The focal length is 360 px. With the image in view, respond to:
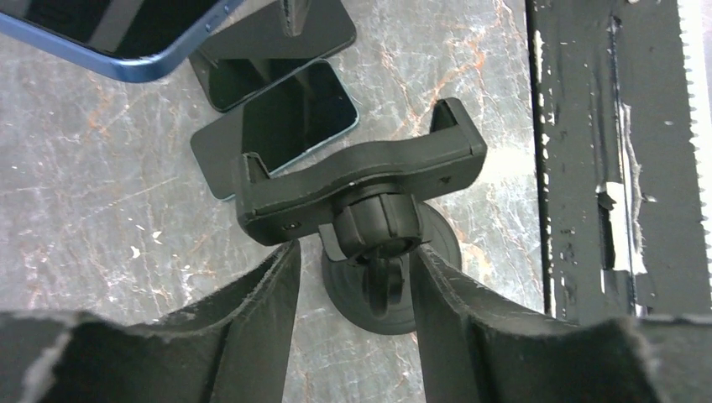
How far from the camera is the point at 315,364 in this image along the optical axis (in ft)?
0.978

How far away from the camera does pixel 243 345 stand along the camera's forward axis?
0.072 meters

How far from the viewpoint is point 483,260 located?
29.3 cm

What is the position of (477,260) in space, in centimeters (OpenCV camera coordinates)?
(9.4, 4.7, 29.4)

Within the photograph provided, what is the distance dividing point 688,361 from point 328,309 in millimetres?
285

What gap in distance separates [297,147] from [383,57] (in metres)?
0.110

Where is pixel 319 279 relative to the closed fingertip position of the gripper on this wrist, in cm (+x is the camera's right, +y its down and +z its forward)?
(-3.4, 4.6, 15.6)

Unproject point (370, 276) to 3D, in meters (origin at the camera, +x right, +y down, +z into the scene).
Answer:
(0.003, 0.023, 0.114)

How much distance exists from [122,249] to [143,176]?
69mm

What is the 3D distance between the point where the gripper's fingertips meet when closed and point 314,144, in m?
0.181

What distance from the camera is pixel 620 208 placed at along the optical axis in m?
0.285

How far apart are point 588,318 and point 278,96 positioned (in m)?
0.314

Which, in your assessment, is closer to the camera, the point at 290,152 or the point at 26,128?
the point at 290,152

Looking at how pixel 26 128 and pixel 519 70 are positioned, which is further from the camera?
pixel 26 128

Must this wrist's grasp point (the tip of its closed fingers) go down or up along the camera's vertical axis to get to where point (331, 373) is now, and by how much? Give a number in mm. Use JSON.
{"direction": "down", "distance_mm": 121}

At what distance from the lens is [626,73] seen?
0.295 m

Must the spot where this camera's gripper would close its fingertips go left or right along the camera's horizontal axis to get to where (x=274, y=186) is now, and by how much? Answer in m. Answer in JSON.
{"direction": "left", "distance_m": 0.023}

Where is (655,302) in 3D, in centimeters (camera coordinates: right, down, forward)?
(22.3, 7.6, 27.3)

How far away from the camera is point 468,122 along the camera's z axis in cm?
11.0

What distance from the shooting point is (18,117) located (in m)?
0.354

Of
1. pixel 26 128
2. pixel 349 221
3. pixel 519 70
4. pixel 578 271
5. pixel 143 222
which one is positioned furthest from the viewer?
pixel 26 128

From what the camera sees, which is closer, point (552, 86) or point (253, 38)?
point (552, 86)

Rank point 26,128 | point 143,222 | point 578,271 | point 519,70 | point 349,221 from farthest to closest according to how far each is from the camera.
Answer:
point 26,128 > point 143,222 > point 519,70 > point 578,271 > point 349,221

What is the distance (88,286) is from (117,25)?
315mm

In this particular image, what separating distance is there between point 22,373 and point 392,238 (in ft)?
0.256

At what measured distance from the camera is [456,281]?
9.9 cm

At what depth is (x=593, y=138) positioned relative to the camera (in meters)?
0.294
